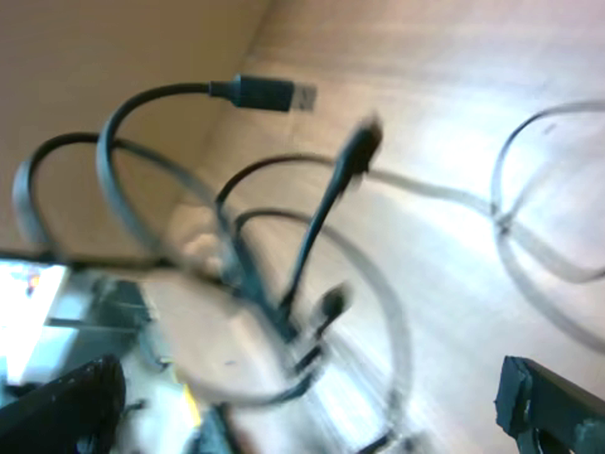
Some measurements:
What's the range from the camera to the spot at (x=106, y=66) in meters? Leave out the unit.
0.677

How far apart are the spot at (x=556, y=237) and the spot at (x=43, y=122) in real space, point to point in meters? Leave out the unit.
0.732

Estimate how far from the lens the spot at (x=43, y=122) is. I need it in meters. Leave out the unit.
0.668

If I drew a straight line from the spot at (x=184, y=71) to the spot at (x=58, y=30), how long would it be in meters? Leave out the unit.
0.195

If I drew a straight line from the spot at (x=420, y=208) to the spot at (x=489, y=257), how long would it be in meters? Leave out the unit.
0.088

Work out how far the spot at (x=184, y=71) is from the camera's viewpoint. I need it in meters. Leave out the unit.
0.739

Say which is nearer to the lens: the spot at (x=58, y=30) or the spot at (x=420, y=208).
spot at (x=420, y=208)

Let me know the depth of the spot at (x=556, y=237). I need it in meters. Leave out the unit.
0.306

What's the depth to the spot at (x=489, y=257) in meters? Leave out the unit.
0.340

